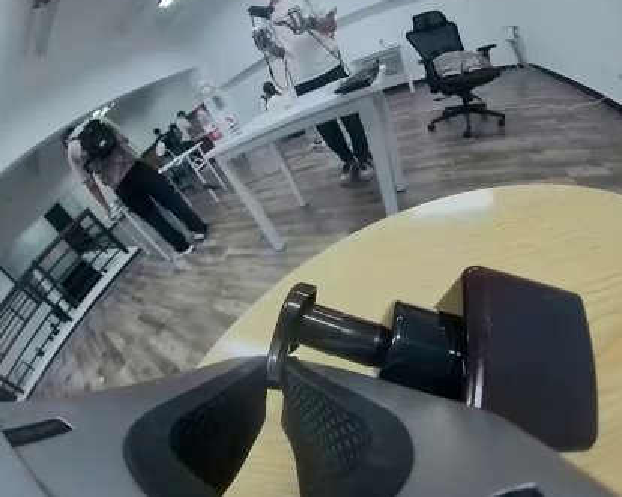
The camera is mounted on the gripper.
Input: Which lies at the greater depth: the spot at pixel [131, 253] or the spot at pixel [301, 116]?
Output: spot at pixel [131, 253]
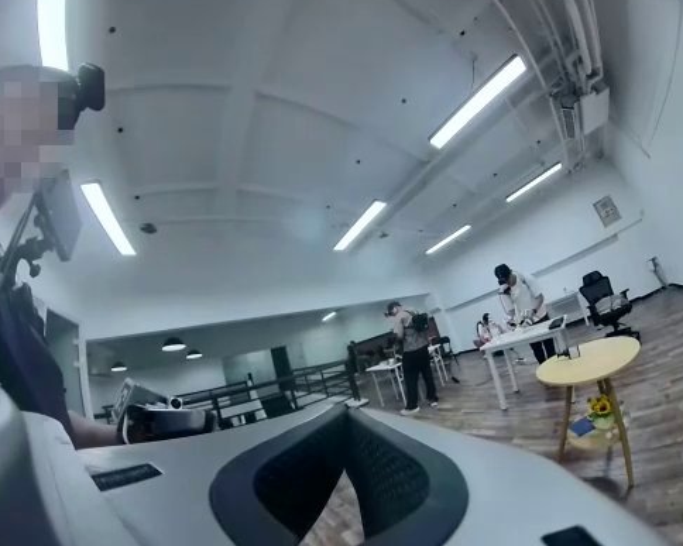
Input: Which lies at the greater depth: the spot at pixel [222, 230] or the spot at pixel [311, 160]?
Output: spot at pixel [222, 230]
